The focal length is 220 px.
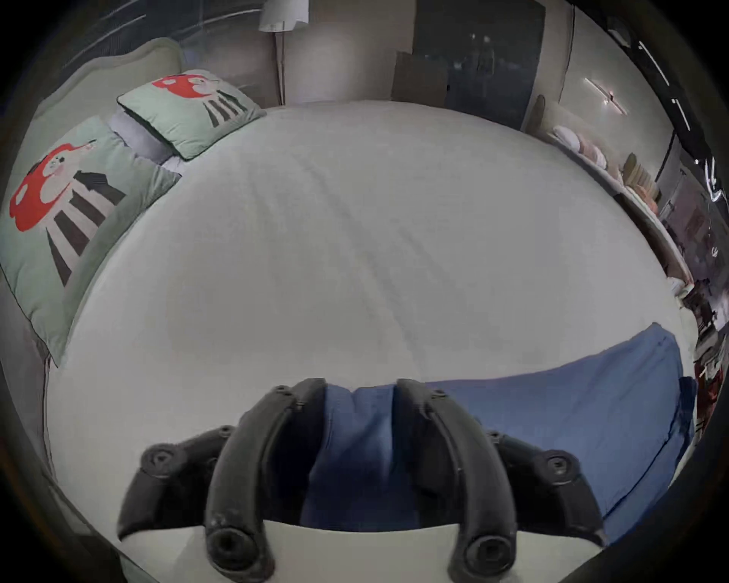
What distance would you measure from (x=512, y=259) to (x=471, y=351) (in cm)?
10.9

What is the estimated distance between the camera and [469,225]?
195 mm

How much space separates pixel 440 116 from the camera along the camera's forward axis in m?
0.552

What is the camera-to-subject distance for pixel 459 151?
32.8cm

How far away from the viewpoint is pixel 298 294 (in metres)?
0.146

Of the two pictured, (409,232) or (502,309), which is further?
(409,232)

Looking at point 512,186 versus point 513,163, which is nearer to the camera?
point 512,186

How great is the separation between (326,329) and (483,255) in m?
0.146

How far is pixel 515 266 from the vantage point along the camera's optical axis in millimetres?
167

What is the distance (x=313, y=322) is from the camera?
5.32 inches

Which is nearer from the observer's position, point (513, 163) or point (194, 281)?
point (194, 281)

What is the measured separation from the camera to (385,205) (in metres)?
0.207

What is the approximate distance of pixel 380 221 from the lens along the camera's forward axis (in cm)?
19.2

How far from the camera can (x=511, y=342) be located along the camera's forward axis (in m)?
0.127

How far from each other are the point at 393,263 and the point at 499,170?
0.316 meters

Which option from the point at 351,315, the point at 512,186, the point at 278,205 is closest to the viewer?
the point at 351,315

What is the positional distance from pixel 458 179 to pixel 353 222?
175mm

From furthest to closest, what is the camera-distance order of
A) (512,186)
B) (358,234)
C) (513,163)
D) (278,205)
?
(513,163) > (512,186) > (278,205) > (358,234)

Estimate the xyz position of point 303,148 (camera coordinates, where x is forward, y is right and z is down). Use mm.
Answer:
(310, -105, -246)

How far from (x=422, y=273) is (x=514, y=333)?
8.3 centimetres

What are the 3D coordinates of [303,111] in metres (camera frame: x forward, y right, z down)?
(0.548, -0.210, -0.610)

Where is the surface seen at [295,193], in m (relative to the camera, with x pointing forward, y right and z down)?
(0.221, -0.078, -0.110)
